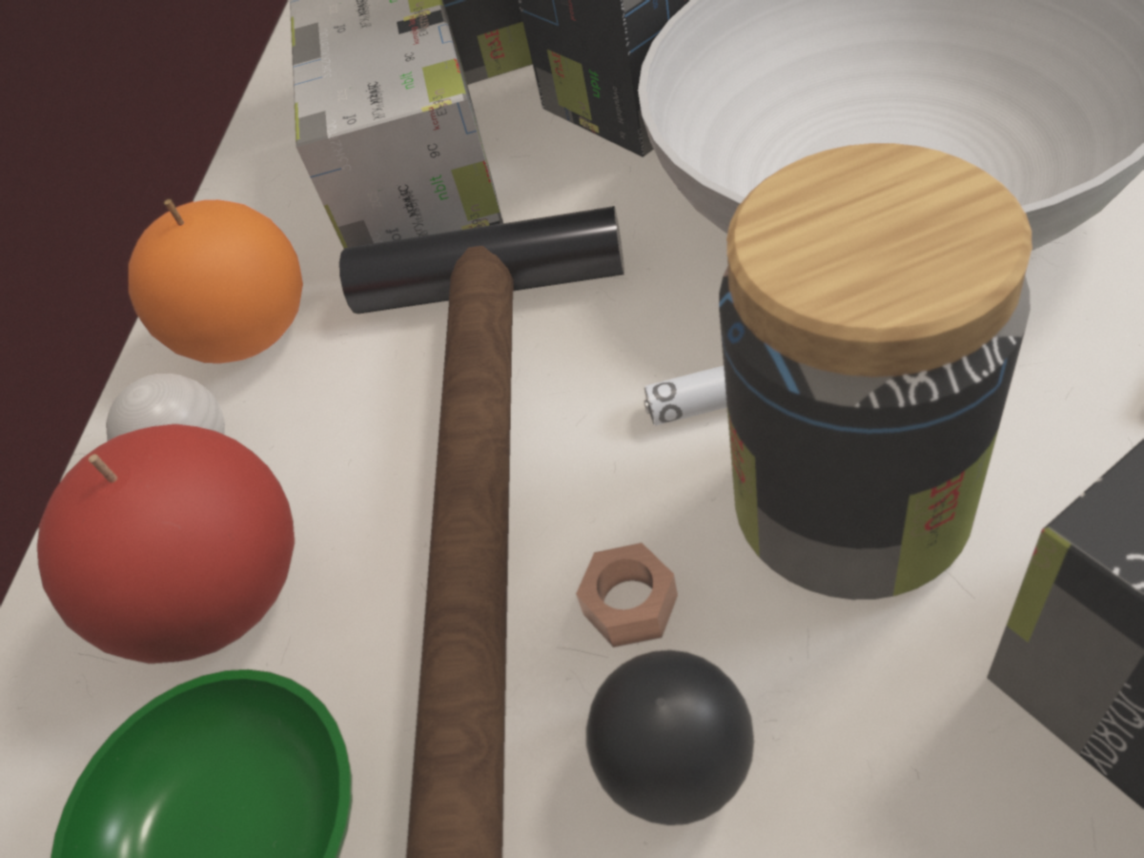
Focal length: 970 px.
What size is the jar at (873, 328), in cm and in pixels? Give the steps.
Physical size ≈ 12.5 cm
Opposite edges: (869, 599), (877, 143)
Size in pixels = √((877 - 869)² + (599 - 143)²) = 456 px
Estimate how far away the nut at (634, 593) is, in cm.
28.0
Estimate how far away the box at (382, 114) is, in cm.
36.6
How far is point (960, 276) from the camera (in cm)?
20.5
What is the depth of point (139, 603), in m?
0.268
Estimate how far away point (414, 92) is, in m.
0.371
